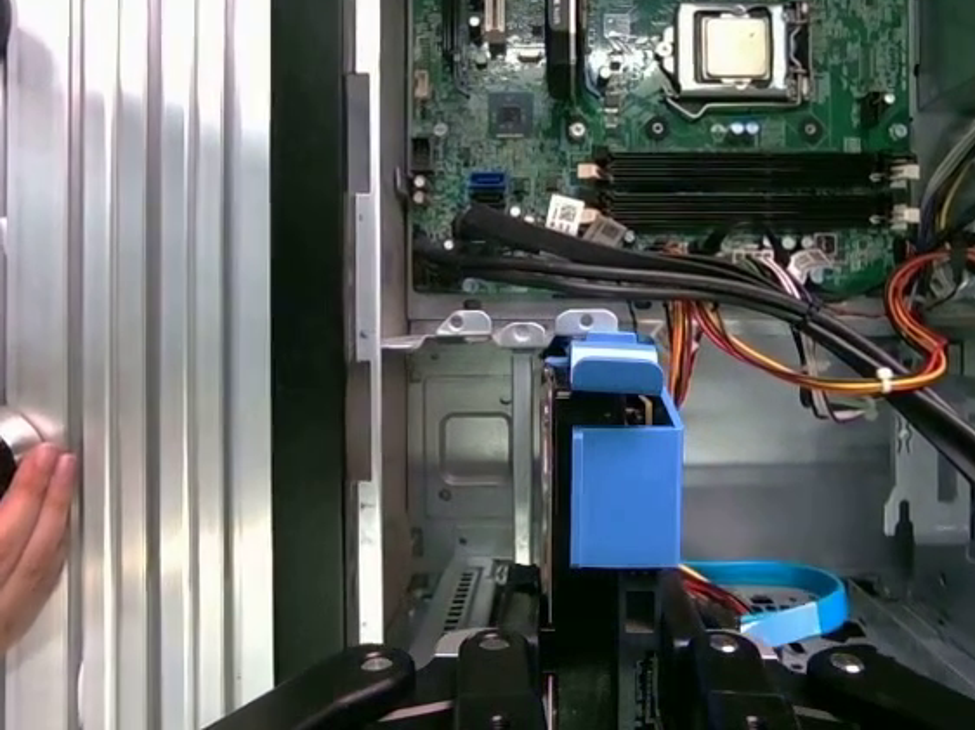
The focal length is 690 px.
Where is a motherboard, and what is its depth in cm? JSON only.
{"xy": [672, 75], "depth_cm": 32.9}
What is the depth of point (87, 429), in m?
0.346
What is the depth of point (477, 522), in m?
0.341
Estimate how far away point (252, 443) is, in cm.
34.6
